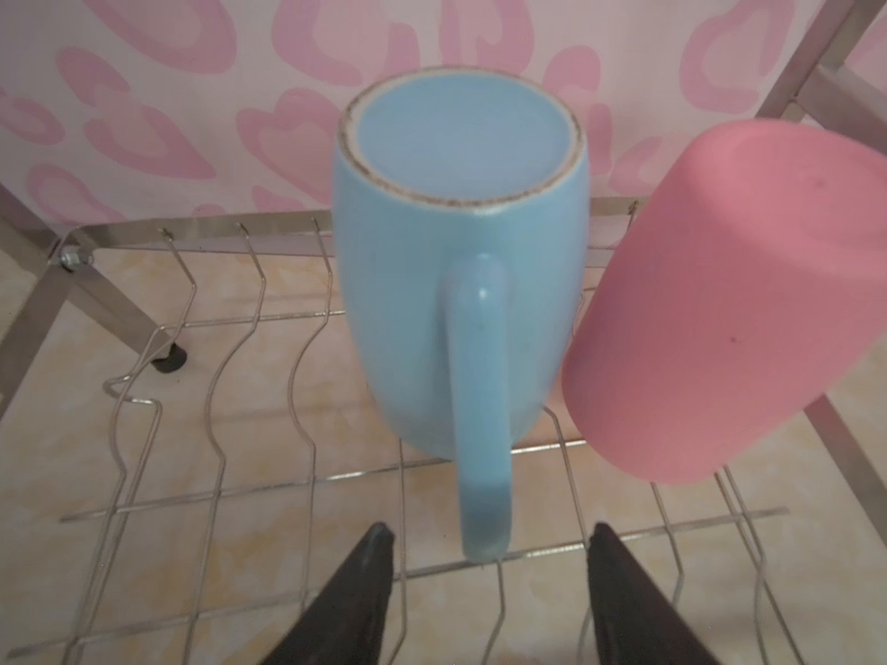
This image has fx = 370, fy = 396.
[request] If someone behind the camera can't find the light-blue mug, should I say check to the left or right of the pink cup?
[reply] left
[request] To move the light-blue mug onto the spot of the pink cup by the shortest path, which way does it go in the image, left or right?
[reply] right
